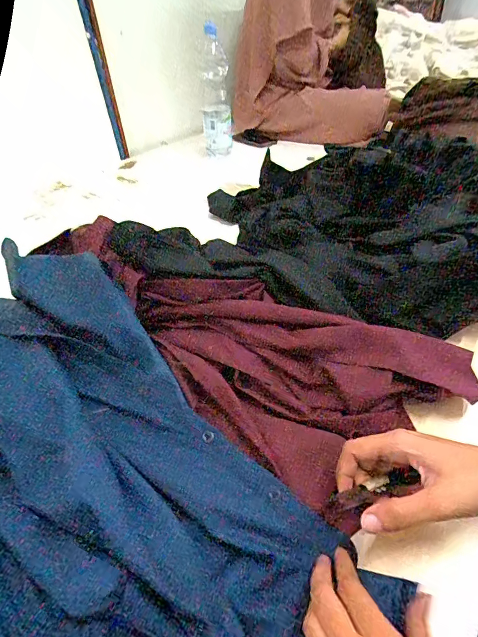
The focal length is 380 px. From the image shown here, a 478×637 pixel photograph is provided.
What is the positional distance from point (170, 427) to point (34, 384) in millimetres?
163

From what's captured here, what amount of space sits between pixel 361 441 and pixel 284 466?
85mm

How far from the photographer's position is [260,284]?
492 mm

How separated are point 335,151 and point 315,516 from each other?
67.9 centimetres

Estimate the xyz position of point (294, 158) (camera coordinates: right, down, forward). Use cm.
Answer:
(17.9, -51.7, 122.7)

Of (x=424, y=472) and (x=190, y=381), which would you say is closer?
(x=424, y=472)

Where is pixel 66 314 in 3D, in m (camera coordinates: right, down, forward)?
(-0.217, -0.005, 0.477)

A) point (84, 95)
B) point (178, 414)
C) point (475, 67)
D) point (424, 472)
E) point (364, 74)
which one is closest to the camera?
point (424, 472)

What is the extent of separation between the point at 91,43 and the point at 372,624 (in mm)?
1328

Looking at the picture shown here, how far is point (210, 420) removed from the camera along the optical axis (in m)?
0.392

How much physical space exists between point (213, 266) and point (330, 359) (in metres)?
0.204

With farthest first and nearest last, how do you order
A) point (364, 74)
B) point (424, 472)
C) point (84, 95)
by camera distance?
point (364, 74) > point (84, 95) > point (424, 472)

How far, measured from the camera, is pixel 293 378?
42.4cm

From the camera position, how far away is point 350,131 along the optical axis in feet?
3.905

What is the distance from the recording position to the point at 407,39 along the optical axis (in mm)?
1636

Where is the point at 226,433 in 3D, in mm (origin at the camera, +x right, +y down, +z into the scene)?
(-12, 116, 384)

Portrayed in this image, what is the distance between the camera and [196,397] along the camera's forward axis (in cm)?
40.6

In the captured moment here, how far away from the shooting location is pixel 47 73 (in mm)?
1067

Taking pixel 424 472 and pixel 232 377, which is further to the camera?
pixel 232 377

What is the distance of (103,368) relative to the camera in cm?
42.4

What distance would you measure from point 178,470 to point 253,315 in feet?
0.629

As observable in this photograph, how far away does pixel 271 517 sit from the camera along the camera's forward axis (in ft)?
1.119

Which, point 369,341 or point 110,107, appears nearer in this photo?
point 369,341
